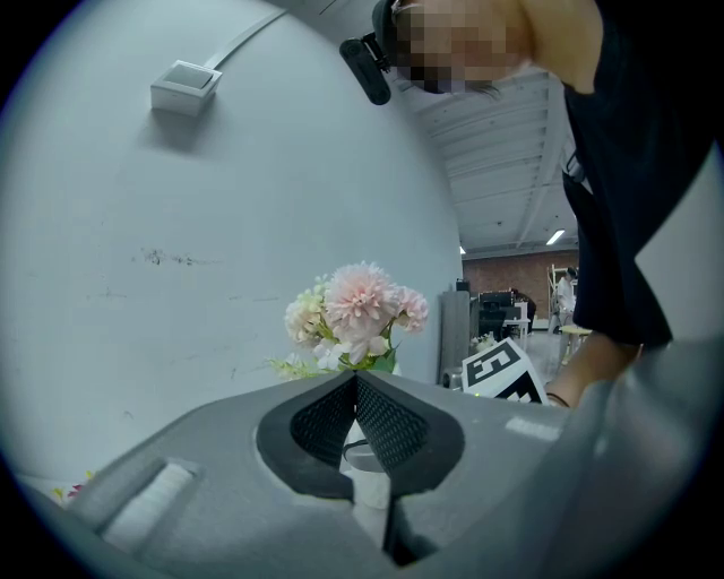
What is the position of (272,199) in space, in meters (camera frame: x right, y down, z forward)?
(-0.133, -0.142, 0.228)

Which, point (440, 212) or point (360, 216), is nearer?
point (360, 216)

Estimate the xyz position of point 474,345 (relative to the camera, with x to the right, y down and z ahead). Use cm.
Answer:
(61.5, 28.8, 78.6)

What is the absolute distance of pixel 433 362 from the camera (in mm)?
754

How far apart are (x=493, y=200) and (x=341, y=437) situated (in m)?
3.120

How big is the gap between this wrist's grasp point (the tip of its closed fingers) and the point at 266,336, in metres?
0.180

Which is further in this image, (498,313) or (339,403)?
(498,313)

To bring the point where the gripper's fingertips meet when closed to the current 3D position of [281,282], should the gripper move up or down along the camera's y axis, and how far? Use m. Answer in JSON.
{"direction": "up", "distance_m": 0.068}

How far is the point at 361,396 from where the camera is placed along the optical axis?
0.315ft

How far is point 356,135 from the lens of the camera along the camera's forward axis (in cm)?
39.5

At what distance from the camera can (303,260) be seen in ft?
0.902

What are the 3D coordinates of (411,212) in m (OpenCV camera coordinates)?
(0.205, -0.314, 0.620)

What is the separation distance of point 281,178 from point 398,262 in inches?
15.74

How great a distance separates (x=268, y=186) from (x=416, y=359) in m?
0.687

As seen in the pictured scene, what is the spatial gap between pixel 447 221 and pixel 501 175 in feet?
5.202

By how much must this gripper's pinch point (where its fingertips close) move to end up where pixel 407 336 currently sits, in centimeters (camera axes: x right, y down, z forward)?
(16.1, 10.3, 46.0)

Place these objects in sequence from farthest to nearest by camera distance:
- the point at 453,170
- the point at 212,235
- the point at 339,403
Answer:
the point at 453,170 → the point at 212,235 → the point at 339,403

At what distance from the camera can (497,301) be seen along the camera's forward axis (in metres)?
2.350

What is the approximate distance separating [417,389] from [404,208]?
0.629m

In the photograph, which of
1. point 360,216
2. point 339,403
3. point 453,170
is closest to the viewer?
point 339,403

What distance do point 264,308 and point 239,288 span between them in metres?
0.043

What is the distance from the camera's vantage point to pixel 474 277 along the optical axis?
136.14 inches

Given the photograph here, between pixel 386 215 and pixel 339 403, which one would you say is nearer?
pixel 339 403

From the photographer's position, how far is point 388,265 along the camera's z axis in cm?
48.4

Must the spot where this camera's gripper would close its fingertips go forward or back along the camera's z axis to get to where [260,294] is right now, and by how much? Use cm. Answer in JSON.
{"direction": "forward", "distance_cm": 11.0}

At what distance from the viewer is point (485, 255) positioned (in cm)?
312.2

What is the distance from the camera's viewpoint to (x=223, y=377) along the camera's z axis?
0.173 m
